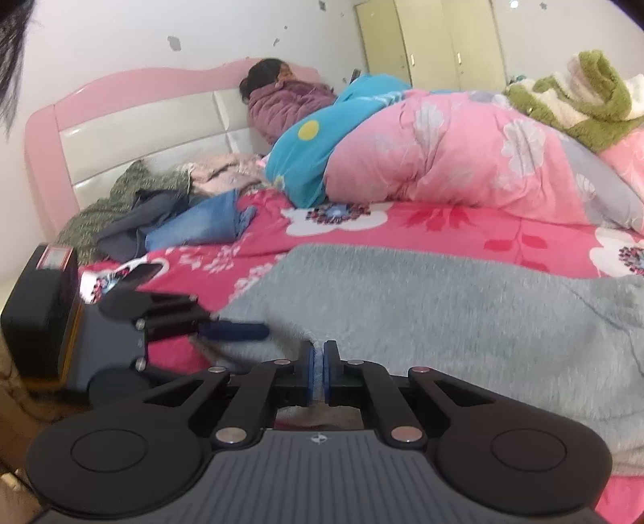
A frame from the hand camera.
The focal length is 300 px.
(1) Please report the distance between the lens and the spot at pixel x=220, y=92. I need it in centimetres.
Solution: approx. 102.6 centimetres
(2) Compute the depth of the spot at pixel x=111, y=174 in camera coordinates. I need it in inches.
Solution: approx. 29.9 inches
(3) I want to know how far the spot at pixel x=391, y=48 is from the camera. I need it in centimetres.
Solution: approx. 171.9 centimetres
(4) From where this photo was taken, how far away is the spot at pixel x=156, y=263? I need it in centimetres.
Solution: approx. 50.6 centimetres
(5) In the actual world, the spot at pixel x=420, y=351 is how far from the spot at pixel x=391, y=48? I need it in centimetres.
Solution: approx. 234.6 centimetres
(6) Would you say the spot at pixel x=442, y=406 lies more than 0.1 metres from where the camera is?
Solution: no
